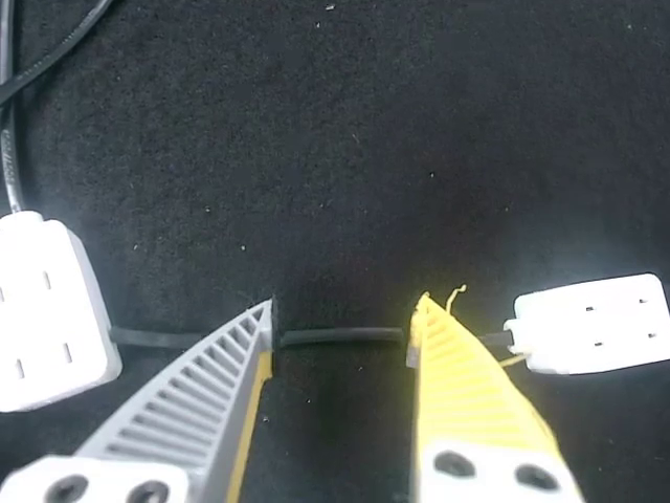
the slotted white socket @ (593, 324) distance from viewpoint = 6.4 in
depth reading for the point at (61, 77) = 7.3 in
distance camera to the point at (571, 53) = 9.0 in
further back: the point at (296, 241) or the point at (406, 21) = the point at (406, 21)
